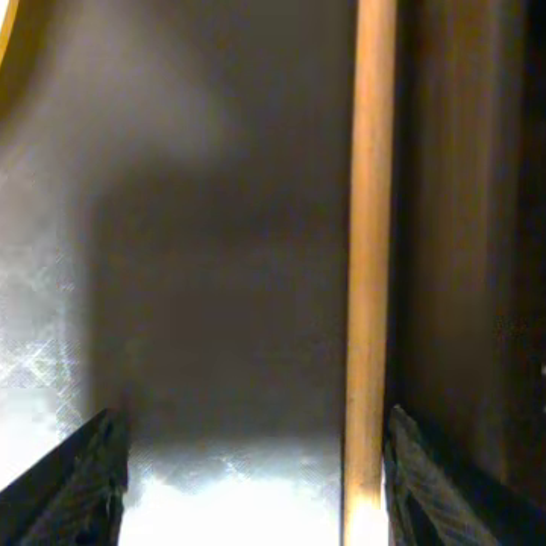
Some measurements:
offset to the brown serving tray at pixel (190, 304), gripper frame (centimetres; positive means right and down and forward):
[-1.1, -2.5, 1.3]
